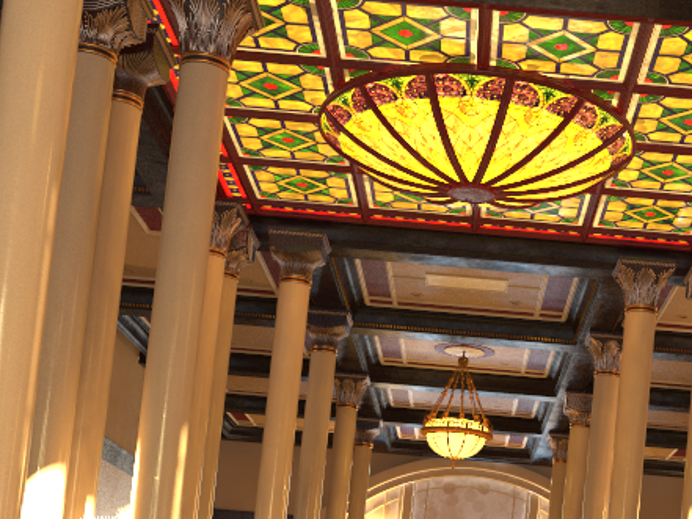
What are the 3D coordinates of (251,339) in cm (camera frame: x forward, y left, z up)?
(2279, 154, -131)

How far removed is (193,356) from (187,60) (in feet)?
6.99

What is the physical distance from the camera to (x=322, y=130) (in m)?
13.5

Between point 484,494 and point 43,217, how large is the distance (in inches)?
1000

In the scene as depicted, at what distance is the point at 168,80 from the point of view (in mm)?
11833

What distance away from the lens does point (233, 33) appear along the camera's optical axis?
10.6m

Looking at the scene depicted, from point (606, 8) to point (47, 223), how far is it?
5.02 metres

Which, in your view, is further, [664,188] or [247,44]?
[664,188]

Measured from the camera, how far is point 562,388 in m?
22.5

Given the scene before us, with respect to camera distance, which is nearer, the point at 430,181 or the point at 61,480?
the point at 61,480

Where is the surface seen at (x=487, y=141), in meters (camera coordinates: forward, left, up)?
(12.37, -1.22, 1.00)

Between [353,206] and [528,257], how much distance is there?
2109 mm

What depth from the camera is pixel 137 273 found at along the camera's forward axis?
19617 mm

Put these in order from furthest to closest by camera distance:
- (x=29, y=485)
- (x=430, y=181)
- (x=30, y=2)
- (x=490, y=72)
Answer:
1. (x=430, y=181)
2. (x=490, y=72)
3. (x=29, y=485)
4. (x=30, y=2)

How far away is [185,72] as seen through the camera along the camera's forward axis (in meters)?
10.5

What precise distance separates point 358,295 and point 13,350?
42.6 ft

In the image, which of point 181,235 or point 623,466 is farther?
point 623,466

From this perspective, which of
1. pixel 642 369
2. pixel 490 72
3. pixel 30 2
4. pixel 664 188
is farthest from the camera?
pixel 642 369

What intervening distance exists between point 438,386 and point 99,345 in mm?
13211

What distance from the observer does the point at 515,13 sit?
11041 millimetres

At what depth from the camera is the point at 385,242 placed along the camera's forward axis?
16.3m

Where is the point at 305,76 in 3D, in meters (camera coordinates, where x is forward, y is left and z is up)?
(12.62, 0.37, 1.54)

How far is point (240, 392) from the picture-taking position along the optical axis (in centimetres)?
2736
